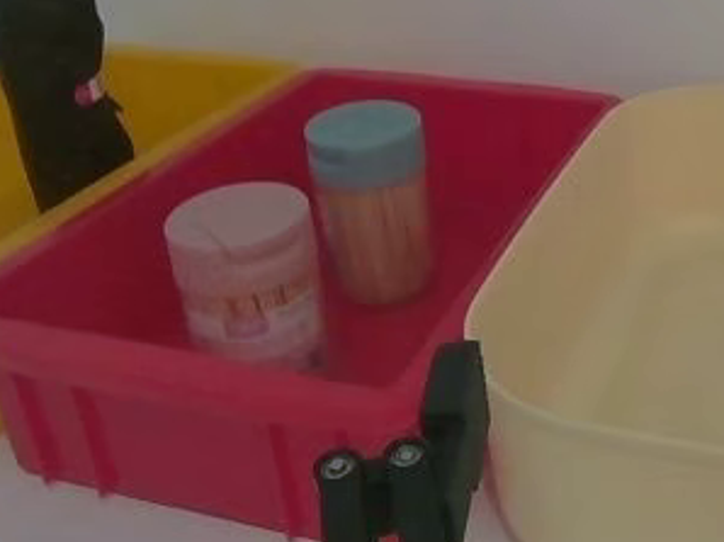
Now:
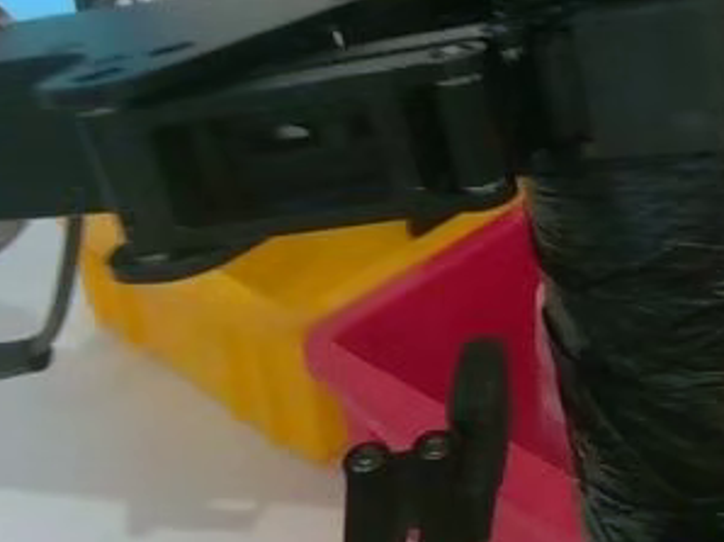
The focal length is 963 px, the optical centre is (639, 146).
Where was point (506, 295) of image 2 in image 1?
[148, 254]
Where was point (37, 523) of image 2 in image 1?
out of view
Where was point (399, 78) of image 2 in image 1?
moved
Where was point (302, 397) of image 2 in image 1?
out of view
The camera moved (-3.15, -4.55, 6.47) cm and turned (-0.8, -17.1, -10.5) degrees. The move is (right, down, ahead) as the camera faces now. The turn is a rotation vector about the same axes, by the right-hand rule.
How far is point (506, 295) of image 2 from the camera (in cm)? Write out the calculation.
Same point in image 1: (148, 254)
Lens distortion: small
With the camera's turn undone = (148, 254) rotated by (0.8, 17.1, 10.5) degrees = (461, 173)
Parallax in y = 173 - 295 = -122 px
Pixels from centre = 173 - 146 = 27 px
Depth = (focal length * move down - pixels from centre * move ahead) / parallax = (963 * (-4.55) - 27 * 6.47) / (-122) = (-4381.65 - 174.69) / (-122) = -4556.34 / (-122) = 37.3 cm
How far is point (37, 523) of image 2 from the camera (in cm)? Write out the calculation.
Same point in image 1: out of view, so can't triangulate
Estimated depth ~ 32.2 cm
